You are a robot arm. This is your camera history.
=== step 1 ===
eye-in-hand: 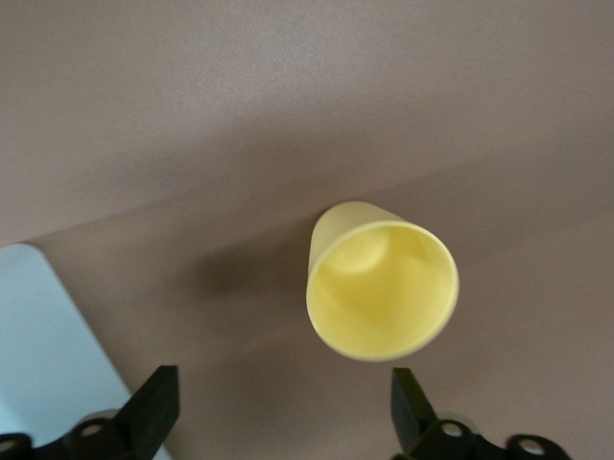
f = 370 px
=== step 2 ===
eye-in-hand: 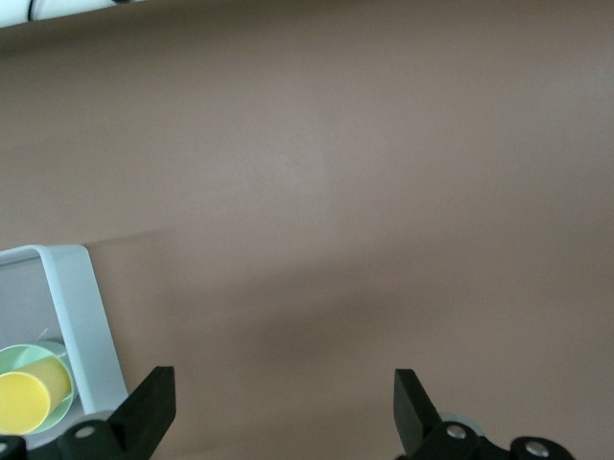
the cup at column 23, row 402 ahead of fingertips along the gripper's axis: 9 inches
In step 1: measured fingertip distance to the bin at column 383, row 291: 4 inches
